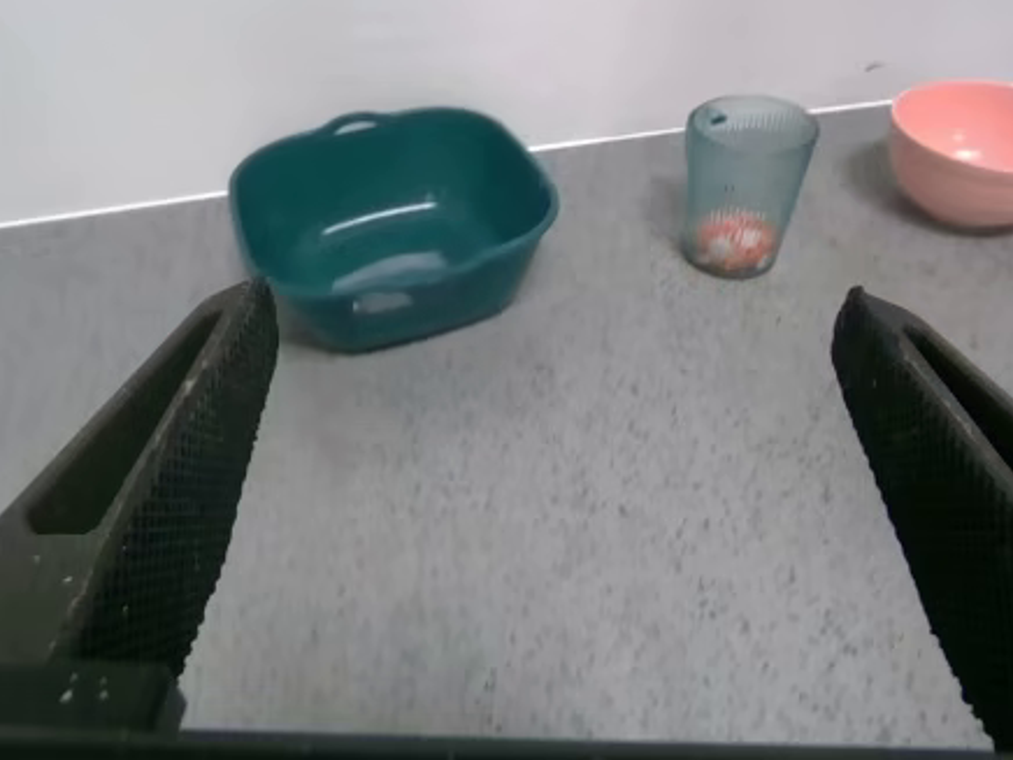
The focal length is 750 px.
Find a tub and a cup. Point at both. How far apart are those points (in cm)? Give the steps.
Tub: pixel (391, 224), depth ≈ 61.4 cm
Cup: pixel (749, 152), depth ≈ 47.7 cm
Offset across the image ≈ 24.6 cm
Depth offset = 61.4 - 47.7 = 13.7 cm
Distance = √(offset across the image² + depth offset²) = √(24.6² + 13.7²) = 28.2 cm
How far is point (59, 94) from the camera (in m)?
0.59
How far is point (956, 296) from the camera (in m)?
0.53
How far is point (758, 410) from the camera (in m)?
0.46
